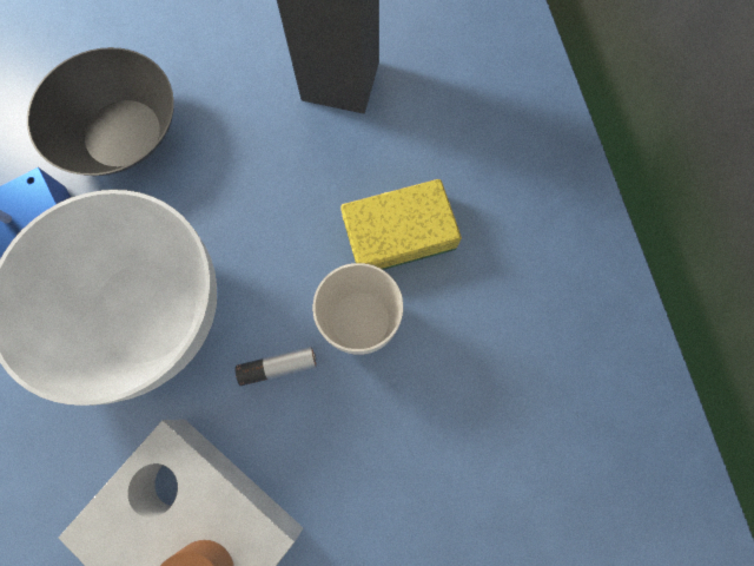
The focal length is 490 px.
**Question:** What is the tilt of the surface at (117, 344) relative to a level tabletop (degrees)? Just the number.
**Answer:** 0

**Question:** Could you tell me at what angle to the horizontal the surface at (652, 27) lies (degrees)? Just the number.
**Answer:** 90

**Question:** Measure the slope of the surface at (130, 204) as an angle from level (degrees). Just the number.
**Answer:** 82

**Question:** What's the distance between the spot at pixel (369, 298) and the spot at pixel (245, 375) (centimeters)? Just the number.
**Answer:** 12.3

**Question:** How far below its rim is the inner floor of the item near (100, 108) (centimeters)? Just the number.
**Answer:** 3.9

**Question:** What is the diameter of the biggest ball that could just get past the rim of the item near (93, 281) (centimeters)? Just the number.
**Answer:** 15.7

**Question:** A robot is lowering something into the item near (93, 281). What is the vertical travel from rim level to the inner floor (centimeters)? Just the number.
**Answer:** 7.2

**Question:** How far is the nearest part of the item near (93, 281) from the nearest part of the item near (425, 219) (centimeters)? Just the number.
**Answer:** 11.4

